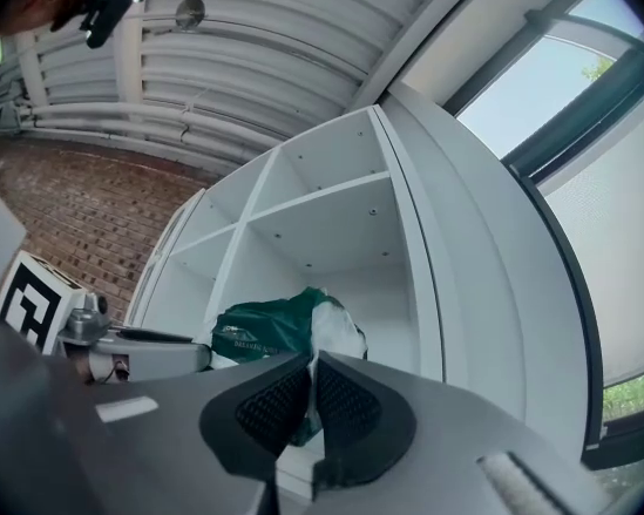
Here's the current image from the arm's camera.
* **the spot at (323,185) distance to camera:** 23in
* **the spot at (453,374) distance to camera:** 4in
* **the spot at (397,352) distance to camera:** 12in
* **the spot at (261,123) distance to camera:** 49in
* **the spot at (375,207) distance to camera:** 10in
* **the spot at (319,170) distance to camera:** 21in
